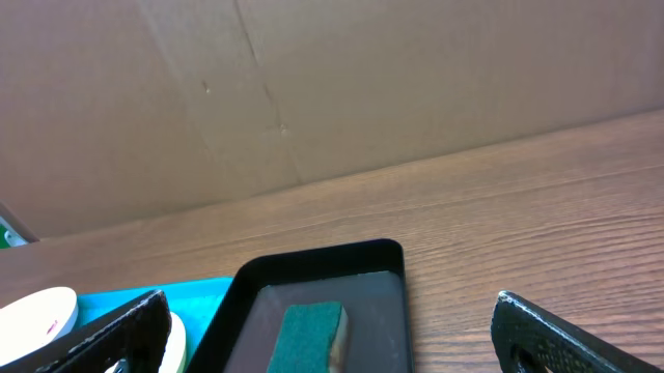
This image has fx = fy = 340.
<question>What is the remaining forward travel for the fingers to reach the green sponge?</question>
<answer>roughly 0.122 m</answer>
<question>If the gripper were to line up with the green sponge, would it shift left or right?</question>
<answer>left</answer>
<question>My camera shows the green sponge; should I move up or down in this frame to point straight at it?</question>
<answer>down</answer>
